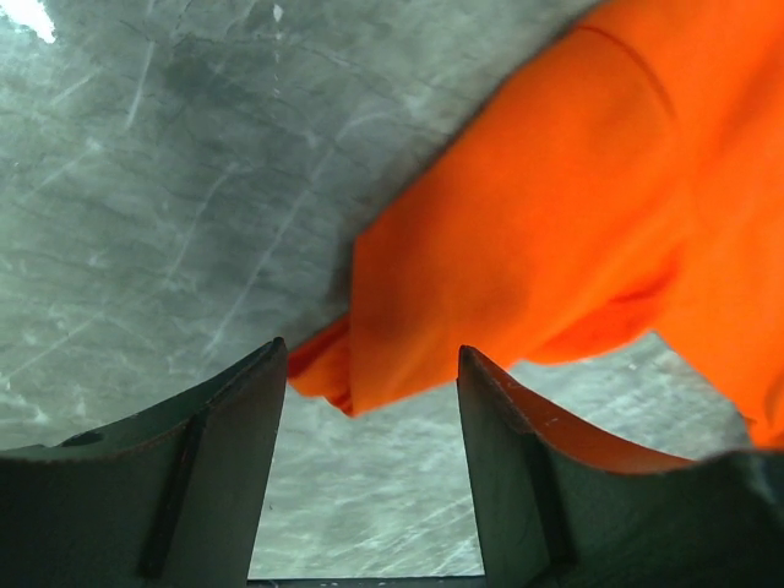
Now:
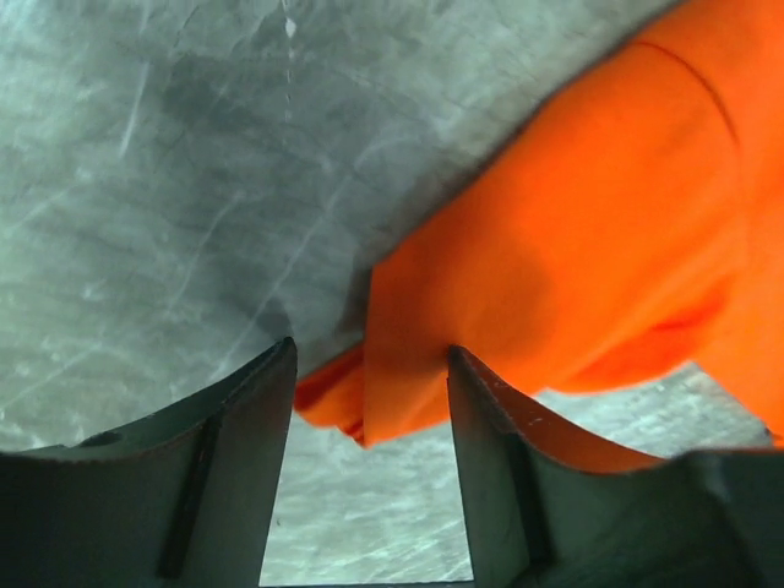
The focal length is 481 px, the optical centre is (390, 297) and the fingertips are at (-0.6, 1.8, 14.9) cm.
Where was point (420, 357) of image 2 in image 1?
[404, 327]
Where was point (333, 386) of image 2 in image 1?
[322, 355]
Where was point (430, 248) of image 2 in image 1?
[407, 217]
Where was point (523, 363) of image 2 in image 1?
[500, 333]
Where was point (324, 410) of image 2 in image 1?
[313, 378]
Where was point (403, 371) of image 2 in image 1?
[388, 341]
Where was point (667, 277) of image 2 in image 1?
[623, 243]
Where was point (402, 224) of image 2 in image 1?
[380, 196]
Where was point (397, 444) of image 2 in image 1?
[384, 421]
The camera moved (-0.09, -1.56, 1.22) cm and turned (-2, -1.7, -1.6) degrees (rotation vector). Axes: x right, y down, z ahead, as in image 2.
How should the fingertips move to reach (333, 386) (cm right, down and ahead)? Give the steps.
In image 1: (322, 355)
Lens distortion: small
Without the rotation = (322, 355) rotated by (2, 1.7, 1.6) degrees = (335, 336)
Parallax in y = 336 - 386 = -50 px
Pixels from centre = 336 - 297 = 39 px
Depth = (focal length * move down - pixels from centre * move ahead) / parallax = (481 * (-1.56) - 39 * 1.22) / (-50) = (-750.36 - 47.58) / (-50) = -797.94 / (-50) = 16.0 cm
Right of the camera = (x - centre x) * depth / focal length = (333 - 390) * 16.0 / 481 = -1.9 cm
Down from the camera = (y - centre y) * depth / focal length = (386 - 297) * 16.0 / 481 = 3.0 cm
Offset = (right, down, depth) - fingertips = (-1.9, 3.0, 16.0) - (-0.6, 1.8, 14.9) = (-1.3, 1.2, 1.1) cm
Would the fingertips close on that exact spot? maybe
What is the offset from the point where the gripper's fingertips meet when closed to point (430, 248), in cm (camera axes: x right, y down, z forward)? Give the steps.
In image 1: (407, 217)
Lens distortion: small
Without the rotation = (407, 217) rotated by (2, 1.7, 1.6) degrees = (424, 200)
Parallax in y = 200 - 248 = -48 px
Pixels from centre = 200 - 297 = -97 px
Depth = (focal length * move down - pixels from centre * move ahead) / parallax = (481 * (-1.56) - (-97) * 1.22) / (-48) = (-750.36 - (-118.34)) / (-48) = -632.02 / (-48) = 13.2 cm
Right of the camera = (x - centre x) * depth / focal length = (430 - 390) * 13.2 / 481 = 1.1 cm
Down from the camera = (y - centre y) * depth / focal length = (248 - 297) * 13.2 / 481 = -1.3 cm
Offset = (right, down, depth) - fingertips = (1.1, -1.3, 13.2) - (-0.6, 1.8, 14.9) = (1.7, -3.1, -1.7) cm
Would the fingertips close on that exact spot? no
